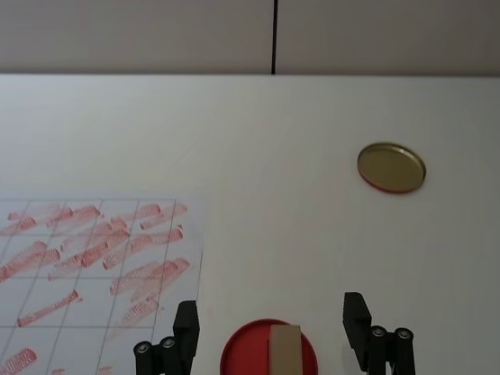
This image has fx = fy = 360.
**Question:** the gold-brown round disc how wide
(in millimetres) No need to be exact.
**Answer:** 65

